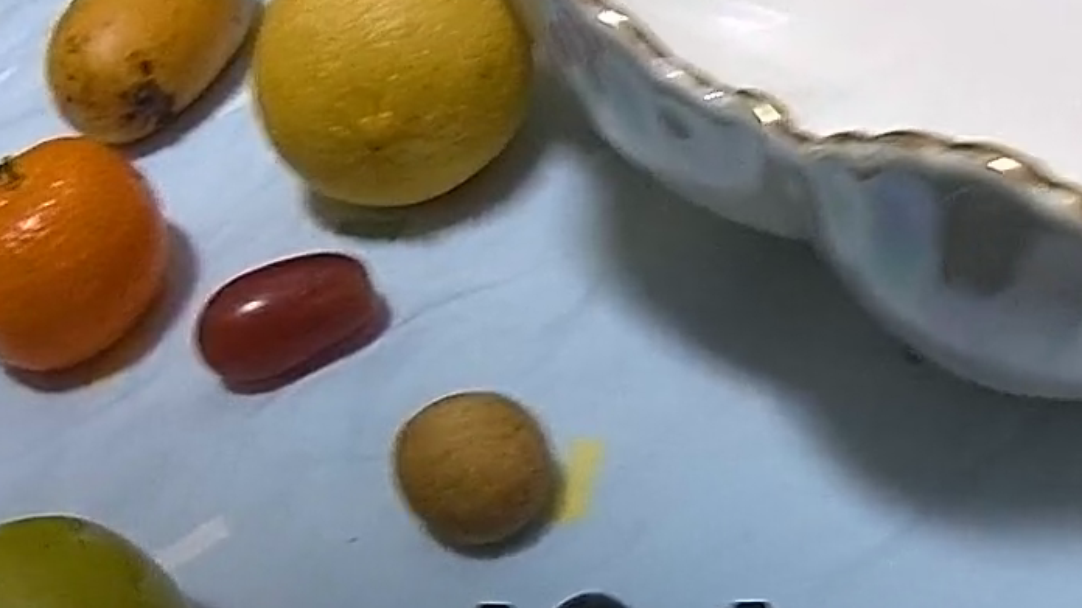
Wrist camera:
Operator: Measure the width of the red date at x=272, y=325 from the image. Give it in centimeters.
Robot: around 2 centimeters
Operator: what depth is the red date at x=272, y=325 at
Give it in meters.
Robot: around 0.15 meters
